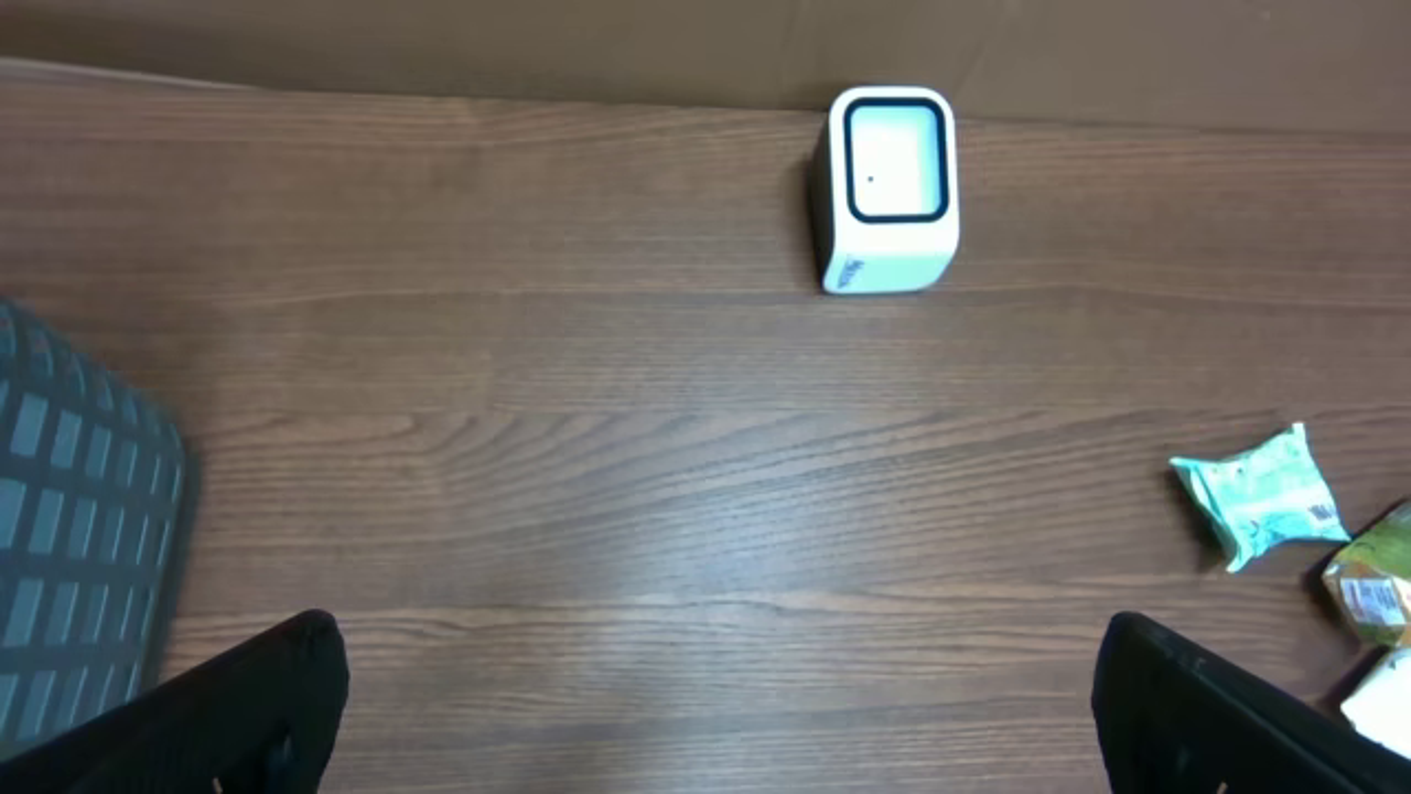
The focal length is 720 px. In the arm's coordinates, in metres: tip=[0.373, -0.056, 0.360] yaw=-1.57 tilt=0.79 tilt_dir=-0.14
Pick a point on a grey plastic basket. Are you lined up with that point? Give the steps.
Grey plastic basket: at (95, 462)
Going straight down, the gripper lands at: (625, 642)
Error right in the image ≈ -0.251 m
Error up in the image ≈ 0.076 m
Image right, in the arm's axes = (cos(yaw), sin(yaw)) = (cos(-1.57), sin(-1.57)) = (0.001, -1.000)
Image up, in the arm's axes = (-sin(yaw), cos(yaw)) = (1.000, 0.001)
Move = error right × image right + error up × image up = -0.251 × (0.001, -1.000) + 0.076 × (1.000, 0.001) = (0.076, 0.251) m
Target = tip + move = (0.373, -0.056) + (0.076, 0.251) = (0.449, 0.195) m
Distance to move = √(0.076² + 0.251²) = 0.262 m
Lined up (within 0.02 m)? 0.262 ≥ 0.02, so no
